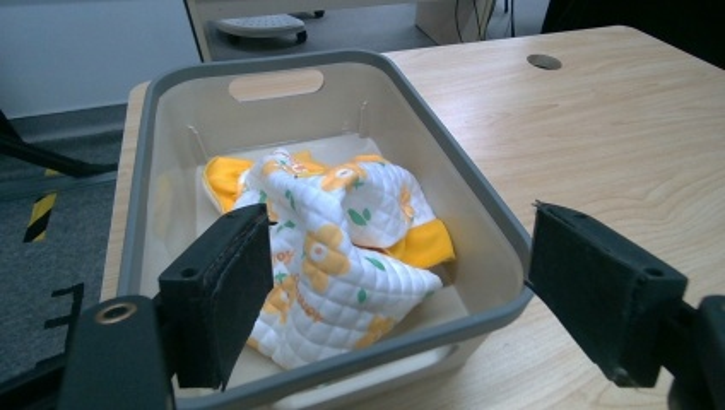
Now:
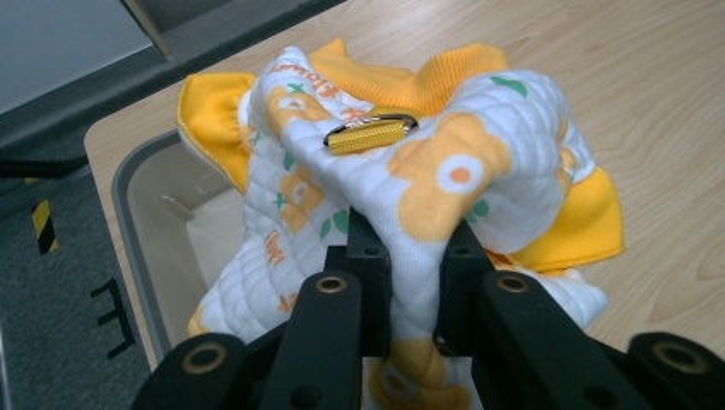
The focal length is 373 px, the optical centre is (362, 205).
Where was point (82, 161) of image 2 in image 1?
[106, 168]
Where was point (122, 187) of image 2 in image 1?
[158, 88]
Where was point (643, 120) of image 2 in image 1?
[666, 183]
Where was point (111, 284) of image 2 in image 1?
[78, 288]
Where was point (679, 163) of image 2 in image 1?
[705, 224]
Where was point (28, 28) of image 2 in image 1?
[114, 51]
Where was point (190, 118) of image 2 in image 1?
moved
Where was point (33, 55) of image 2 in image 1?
[107, 73]
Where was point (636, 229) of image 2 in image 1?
hidden
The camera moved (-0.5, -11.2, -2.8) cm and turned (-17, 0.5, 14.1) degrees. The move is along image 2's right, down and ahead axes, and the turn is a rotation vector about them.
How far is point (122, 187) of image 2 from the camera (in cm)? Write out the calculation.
In image 1: (158, 88)
Lens distortion: small
Without the rotation = (158, 88) rotated by (17, -0.5, -14.1) degrees = (87, 16)
Shift in y = 16 − 187 = -171 px
Pixels from centre = 16 − 205 = -189 px
Depth = (focal length × move down − pixels from centre × move ahead) / shift = (373 × (-11.2) − (-189) × (-2.8)) / (-171) = (-4177.6 − 529.2) / (-171) = -4706.8 / (-171) = 27.5 cm
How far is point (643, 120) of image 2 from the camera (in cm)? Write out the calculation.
In image 1: (666, 183)
Lens distortion: small
Without the rotation = (666, 183) rotated by (17, -0.5, -14.1) degrees = (660, -15)
Shift in y = -15 − 120 = -135 px
Pixels from centre = -15 − 205 = -220 px
Depth = (focal length × move down − pixels from centre × move ahead) / shift = (373 × (-11.2) − (-220) × (-2.8)) / (-135) = (-4177.6 − 616) / (-135) = -4793.6 / (-135) = 35.5 cm
